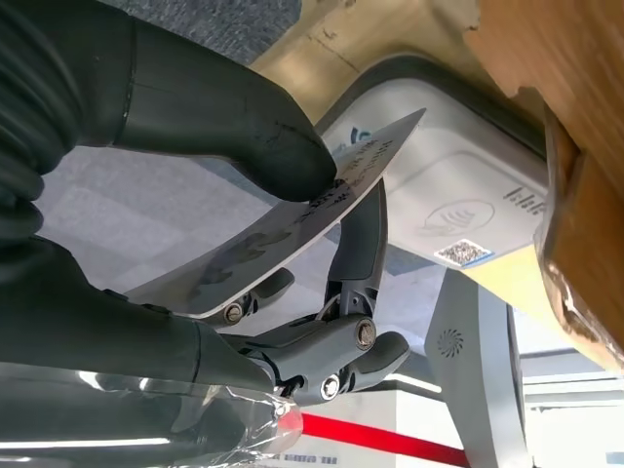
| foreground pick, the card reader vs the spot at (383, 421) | card reader |
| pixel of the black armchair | can't see any black armchair |
